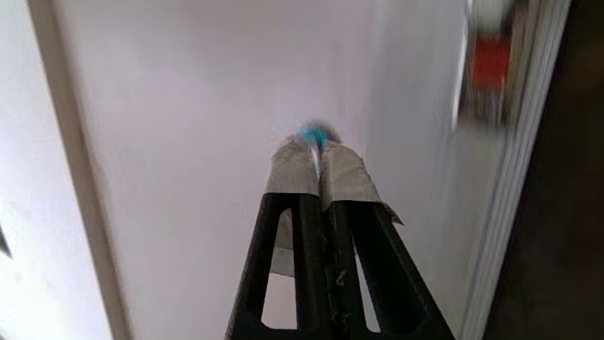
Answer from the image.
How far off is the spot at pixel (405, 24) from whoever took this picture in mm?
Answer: 433 mm.
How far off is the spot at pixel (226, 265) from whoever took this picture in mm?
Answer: 779 mm.
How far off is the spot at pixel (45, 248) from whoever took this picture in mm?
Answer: 1117 mm.
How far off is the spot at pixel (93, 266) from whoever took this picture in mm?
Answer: 1001 mm.
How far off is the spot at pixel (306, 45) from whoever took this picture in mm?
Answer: 527 mm.
